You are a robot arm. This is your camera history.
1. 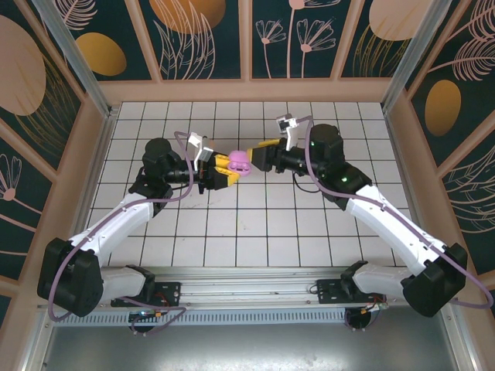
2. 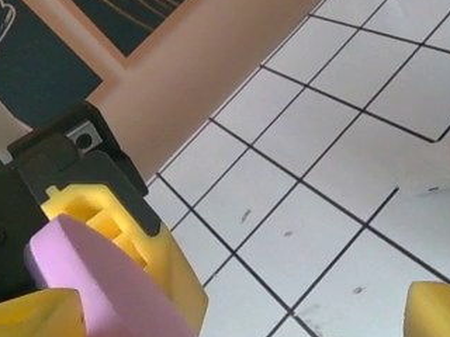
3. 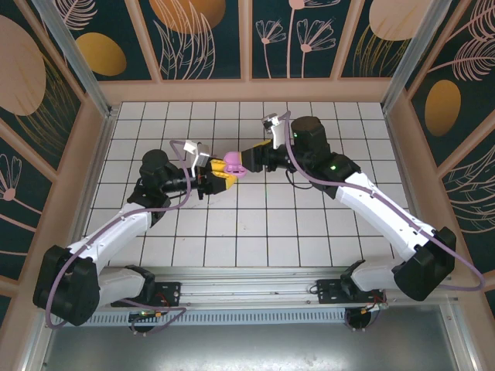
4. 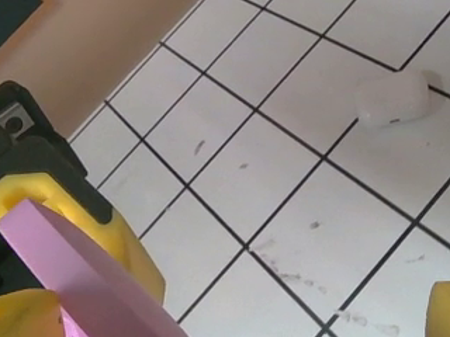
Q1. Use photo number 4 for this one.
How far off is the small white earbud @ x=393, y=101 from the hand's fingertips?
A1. 15.0 inches.

